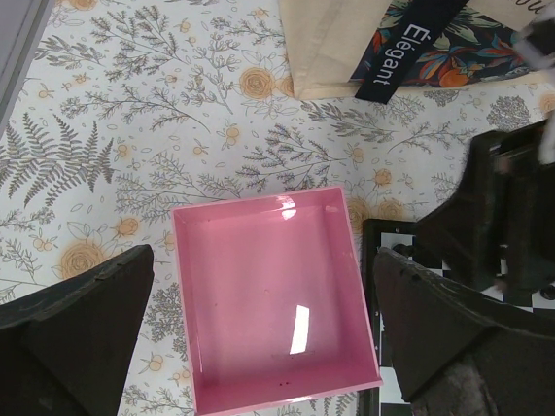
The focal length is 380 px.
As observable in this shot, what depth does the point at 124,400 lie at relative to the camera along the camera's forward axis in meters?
0.344

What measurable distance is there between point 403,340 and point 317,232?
0.921 feet

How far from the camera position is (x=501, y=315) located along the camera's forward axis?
0.078 m

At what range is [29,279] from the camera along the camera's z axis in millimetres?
355

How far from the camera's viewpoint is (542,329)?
0.065 meters

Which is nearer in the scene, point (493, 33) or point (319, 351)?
point (493, 33)

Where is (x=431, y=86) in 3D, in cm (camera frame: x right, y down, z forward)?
(18.1, -14.3, 45.0)

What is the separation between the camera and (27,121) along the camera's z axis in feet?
1.267

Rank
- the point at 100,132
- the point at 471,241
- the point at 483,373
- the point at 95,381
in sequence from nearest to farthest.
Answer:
the point at 483,373
the point at 95,381
the point at 471,241
the point at 100,132

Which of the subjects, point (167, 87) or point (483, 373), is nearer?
point (483, 373)

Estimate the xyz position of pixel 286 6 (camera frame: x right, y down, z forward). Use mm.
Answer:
(10, -235, 438)

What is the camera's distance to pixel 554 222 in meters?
0.197

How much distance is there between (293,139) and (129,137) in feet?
0.572

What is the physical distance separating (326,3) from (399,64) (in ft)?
0.317

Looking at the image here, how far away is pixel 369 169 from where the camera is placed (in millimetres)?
418

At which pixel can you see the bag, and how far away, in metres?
(332, 38), 0.353 metres

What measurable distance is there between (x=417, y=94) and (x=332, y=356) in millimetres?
306

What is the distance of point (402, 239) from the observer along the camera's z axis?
15.27 inches
